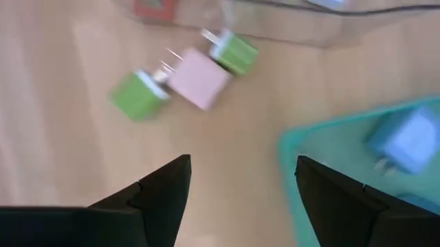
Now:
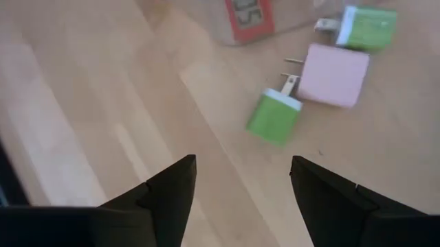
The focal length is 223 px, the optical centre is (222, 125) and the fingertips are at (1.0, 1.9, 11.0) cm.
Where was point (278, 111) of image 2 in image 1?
[140, 91]
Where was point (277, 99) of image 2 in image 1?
[143, 81]
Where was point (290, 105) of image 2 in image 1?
[153, 90]
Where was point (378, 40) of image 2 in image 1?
[241, 66]
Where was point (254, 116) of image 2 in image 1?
[118, 88]
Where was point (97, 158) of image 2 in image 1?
out of view
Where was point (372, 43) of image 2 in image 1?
[235, 66]
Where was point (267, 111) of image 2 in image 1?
[131, 88]
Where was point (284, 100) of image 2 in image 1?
[150, 84]
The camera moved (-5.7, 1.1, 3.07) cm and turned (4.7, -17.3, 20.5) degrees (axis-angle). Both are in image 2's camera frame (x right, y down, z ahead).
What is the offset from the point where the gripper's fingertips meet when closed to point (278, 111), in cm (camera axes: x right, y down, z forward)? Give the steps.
Same point in image 1: (140, 91)
Lens distortion: small
With the camera's turn undone = (140, 91) rotated by (-4.7, 17.3, -20.5) degrees = (207, 128)
Shift in x = 207 - 278 = -71 px
Pixels from centre = 207 - 222 = -15 px
Depth = (focal length · move right - pixels from centre · move ahead) / shift = (223 · (-5.7) - (-15) · 3.07) / (-71) = (-1271.1 - (-46.05)) / (-71) = -1225.05 / (-71) = 17.3 cm
Right of the camera = (x - centre x) · depth / focal length = (278 - 222) · 17.3 / 223 = 4.3 cm
Down from the camera = (y - centre y) · depth / focal length = (111 - 125) · 17.3 / 223 = -1.1 cm
From the fingertips = (right, down, depth) - fingertips = (4.3, -1.1, 17.3) - (1.0, 1.9, 11.0) = (3.3, -3.0, 6.3) cm
If I closed now, would that point be between the fingertips? no
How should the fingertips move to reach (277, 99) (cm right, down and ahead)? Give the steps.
Same point in image 1: (143, 81)
Lens distortion: small
With the camera's turn undone = (143, 81) rotated by (-4.7, 17.3, -20.5) degrees = (206, 118)
Shift in x = 206 - 277 = -71 px
Pixels from centre = 206 - 222 = -16 px
Depth = (focal length · move right - pixels from centre · move ahead) / shift = (223 · (-5.7) - (-16) · 3.07) / (-71) = (-1271.1 - (-49.12)) / (-71) = -1221.98 / (-71) = 17.2 cm
Right of the camera = (x - centre x) · depth / focal length = (277 - 222) · 17.2 / 223 = 4.2 cm
Down from the camera = (y - centre y) · depth / focal length = (99 - 125) · 17.2 / 223 = -2.0 cm
From the fingertips = (right, down, depth) - fingertips = (4.2, -2.0, 17.2) - (1.0, 1.9, 11.0) = (3.2, -3.9, 6.2) cm
If I closed now, would that point be between the fingertips? no
